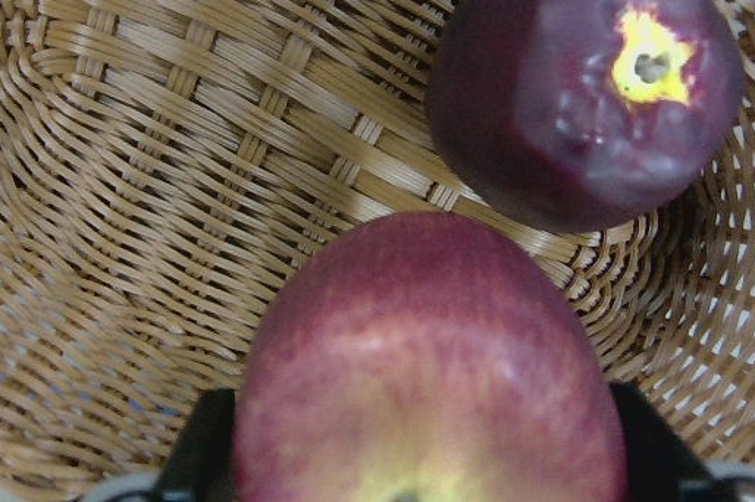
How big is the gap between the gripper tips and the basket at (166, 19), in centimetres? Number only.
14.3
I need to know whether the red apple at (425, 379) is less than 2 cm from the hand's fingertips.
no
